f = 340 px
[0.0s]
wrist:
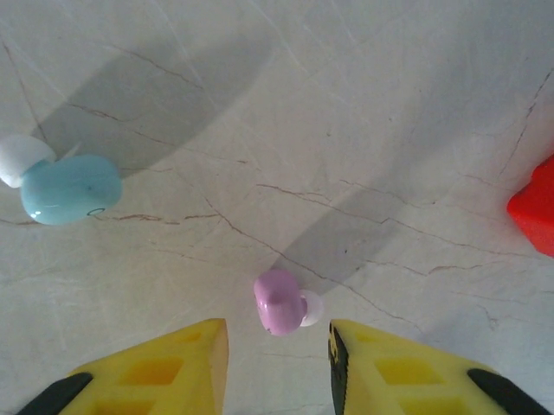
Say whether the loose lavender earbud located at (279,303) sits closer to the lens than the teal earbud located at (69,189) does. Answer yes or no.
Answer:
no
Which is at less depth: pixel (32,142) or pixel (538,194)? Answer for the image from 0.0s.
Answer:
pixel (32,142)
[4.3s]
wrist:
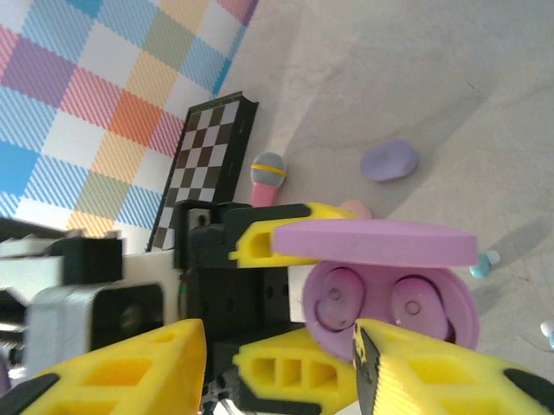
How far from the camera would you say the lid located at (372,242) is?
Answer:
8.2 centimeters
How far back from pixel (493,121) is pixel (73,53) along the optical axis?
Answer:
27.8 centimeters
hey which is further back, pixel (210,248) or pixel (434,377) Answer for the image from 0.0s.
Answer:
pixel (210,248)
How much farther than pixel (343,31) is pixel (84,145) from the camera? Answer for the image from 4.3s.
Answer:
14.3 centimeters
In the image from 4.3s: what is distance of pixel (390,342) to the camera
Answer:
7.5 centimeters
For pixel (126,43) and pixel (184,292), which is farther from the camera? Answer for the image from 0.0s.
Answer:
pixel (184,292)
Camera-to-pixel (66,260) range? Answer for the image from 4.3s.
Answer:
11.3 centimeters
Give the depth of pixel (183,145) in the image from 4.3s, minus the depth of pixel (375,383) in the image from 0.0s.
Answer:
62.1 centimeters
